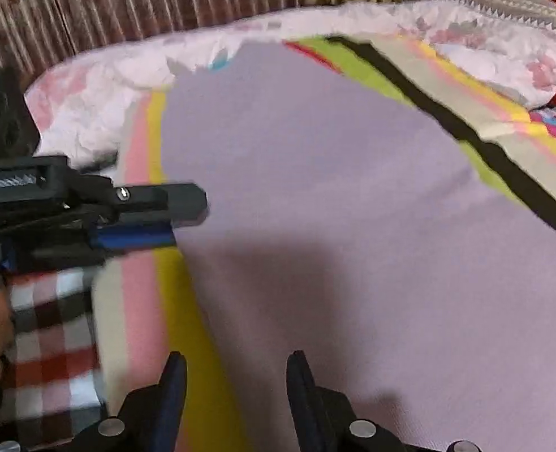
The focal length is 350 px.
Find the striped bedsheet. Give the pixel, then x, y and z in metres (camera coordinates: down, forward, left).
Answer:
[211, 412], at (0.076, 0.129, 0.027)

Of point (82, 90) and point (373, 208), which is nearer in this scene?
point (373, 208)

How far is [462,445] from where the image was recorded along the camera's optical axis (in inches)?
2.56

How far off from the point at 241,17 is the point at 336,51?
175.5cm

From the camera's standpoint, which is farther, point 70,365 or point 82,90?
point 82,90

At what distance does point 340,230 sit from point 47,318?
1.380ft

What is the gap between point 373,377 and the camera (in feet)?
0.462

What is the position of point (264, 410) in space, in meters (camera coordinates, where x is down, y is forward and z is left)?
(0.074, 0.127, 0.004)

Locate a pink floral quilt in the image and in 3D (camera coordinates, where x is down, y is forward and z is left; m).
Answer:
[295,24], at (-0.646, 0.989, -0.073)

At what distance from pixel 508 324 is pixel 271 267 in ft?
0.448

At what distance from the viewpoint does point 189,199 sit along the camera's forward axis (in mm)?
196

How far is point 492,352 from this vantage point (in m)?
0.146

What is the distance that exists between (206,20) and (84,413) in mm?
2009

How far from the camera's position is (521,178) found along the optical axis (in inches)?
9.61

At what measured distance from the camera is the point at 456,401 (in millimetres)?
130

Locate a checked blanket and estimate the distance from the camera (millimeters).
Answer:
(52, 343), 374 millimeters

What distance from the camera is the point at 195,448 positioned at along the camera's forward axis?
11.7 cm

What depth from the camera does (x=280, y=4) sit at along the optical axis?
185.3 centimetres

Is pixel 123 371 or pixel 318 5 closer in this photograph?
pixel 123 371

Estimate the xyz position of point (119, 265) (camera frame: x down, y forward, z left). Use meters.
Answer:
(0.021, 0.192, 0.093)
